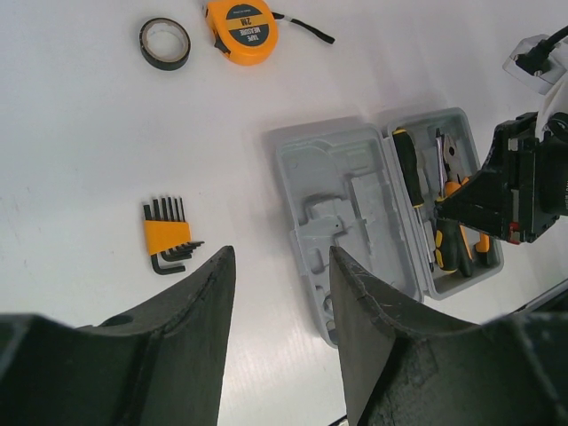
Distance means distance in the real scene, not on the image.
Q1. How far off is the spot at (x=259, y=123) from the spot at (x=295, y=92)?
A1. They're about 5.3cm apart.

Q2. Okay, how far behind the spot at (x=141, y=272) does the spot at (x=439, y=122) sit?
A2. Roughly 12.0cm.

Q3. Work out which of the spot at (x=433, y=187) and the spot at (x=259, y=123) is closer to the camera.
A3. The spot at (x=259, y=123) is closer to the camera.

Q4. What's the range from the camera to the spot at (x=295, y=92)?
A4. That's 35.0cm.

